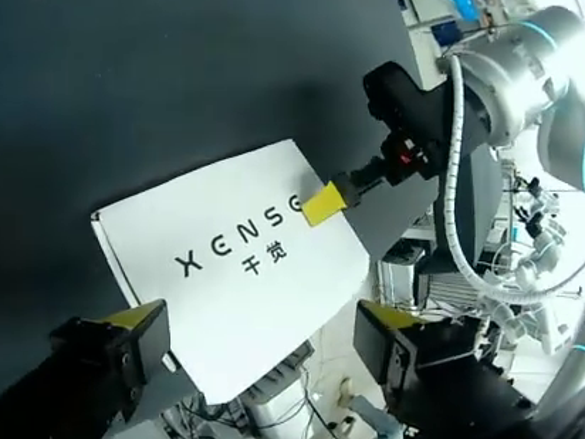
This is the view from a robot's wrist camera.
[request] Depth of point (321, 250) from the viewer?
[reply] About 26.6cm from the camera.
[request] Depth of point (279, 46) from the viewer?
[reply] About 32.2cm from the camera.
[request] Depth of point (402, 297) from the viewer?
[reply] About 177.9cm from the camera.
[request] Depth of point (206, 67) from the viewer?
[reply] About 26.0cm from the camera.
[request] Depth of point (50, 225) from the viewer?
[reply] About 17.4cm from the camera.
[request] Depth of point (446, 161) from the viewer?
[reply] About 23.0cm from the camera.
